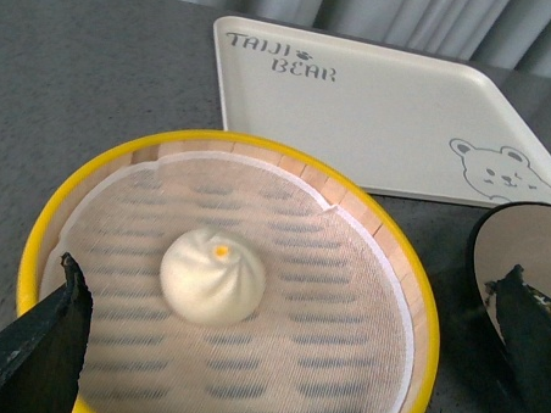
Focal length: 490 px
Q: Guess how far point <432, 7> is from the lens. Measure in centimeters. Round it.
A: It's 65 centimeters away.
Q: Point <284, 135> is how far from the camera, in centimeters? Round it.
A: Maybe 46 centimeters.
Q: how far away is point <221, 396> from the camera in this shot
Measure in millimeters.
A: Estimated at 238 millimeters.
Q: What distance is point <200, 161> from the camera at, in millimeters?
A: Roughly 325 millimeters.
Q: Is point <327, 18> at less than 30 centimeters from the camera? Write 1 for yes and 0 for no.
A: 0
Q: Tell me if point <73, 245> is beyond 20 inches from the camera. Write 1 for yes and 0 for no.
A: 0
